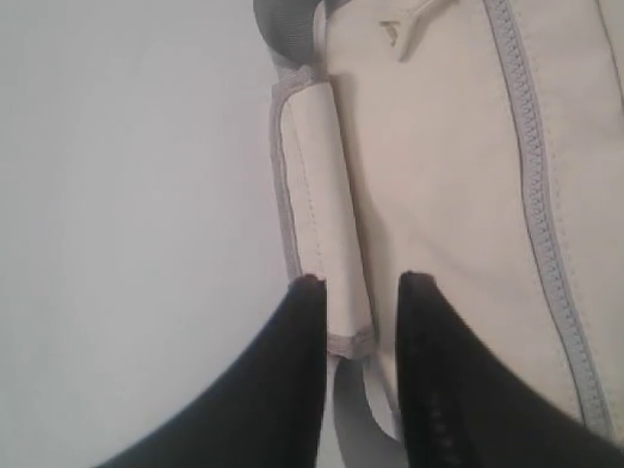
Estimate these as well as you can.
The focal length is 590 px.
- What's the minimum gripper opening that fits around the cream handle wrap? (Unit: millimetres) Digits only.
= 34
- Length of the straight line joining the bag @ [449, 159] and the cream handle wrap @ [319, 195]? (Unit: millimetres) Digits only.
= 59
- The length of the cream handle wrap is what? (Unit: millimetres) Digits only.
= 123
